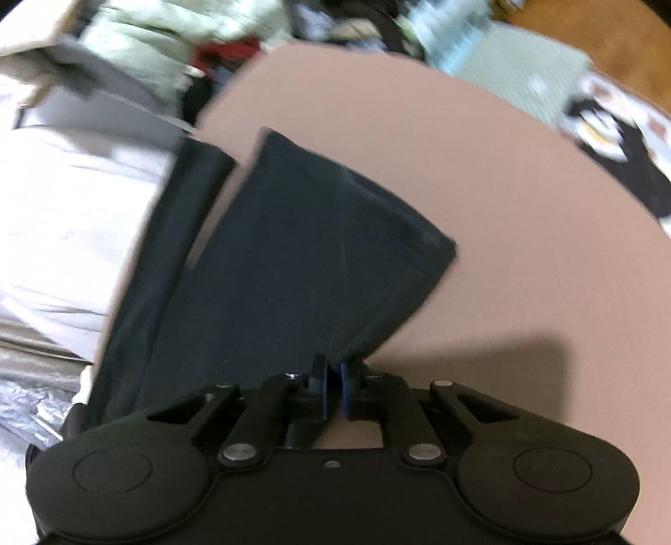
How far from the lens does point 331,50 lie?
303mm

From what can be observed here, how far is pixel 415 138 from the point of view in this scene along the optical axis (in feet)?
0.669

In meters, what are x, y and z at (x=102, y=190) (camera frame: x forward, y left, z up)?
(0.639, 0.611, 0.284)

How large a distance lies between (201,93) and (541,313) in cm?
91.7

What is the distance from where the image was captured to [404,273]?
173 mm

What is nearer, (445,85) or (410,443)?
(410,443)

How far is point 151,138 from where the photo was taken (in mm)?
765

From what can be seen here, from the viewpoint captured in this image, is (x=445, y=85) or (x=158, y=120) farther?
(x=158, y=120)

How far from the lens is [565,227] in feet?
0.449

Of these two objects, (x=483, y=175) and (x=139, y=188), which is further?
(x=139, y=188)

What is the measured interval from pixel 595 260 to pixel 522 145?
85 mm

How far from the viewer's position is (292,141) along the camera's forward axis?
11.00 inches

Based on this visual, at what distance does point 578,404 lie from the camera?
117 mm

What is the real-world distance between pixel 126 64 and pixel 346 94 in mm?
700

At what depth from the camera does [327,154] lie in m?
0.250

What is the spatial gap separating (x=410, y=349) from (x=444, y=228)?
0.249 ft

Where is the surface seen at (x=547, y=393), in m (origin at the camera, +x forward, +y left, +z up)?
(0.127, -0.110, -0.049)

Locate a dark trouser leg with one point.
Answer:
(293, 260)
